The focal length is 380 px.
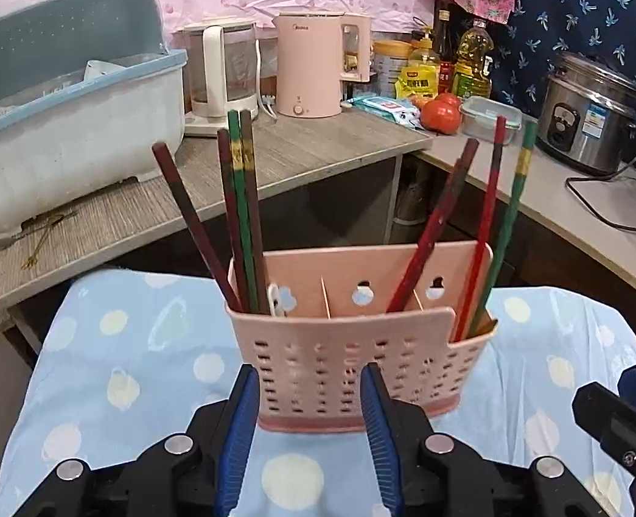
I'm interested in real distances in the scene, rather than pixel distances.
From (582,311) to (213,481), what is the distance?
463 mm

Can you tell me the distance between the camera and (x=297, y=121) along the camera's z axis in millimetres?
735

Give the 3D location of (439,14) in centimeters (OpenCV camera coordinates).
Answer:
(37.4, -75.1, 93.4)

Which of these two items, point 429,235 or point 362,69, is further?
point 362,69

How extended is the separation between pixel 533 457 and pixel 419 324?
197mm

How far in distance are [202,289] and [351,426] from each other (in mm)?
218

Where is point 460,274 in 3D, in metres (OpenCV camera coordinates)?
(0.112, 0.012, 0.281)

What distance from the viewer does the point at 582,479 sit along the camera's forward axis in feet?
0.765

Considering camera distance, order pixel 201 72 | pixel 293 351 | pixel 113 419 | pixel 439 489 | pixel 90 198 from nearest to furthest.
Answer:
pixel 439 489 < pixel 293 351 < pixel 113 419 < pixel 90 198 < pixel 201 72

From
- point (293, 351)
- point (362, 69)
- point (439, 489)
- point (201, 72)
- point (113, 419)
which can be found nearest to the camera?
point (439, 489)

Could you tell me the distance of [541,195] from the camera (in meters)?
0.600

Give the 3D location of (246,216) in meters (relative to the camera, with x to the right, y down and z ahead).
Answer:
(-0.046, -0.028, 0.242)

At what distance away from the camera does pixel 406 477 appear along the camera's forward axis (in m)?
0.068

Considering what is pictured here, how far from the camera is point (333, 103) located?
0.756m

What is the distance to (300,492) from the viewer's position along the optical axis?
0.828ft

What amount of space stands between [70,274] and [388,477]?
437 millimetres

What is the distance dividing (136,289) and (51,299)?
0.525ft

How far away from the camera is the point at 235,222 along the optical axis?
0.790 ft

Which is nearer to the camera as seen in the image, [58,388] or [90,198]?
[58,388]

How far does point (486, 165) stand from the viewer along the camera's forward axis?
0.679 metres

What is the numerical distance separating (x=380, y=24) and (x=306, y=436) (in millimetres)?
1101

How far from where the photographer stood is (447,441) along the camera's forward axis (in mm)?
74

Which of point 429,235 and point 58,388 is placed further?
point 58,388
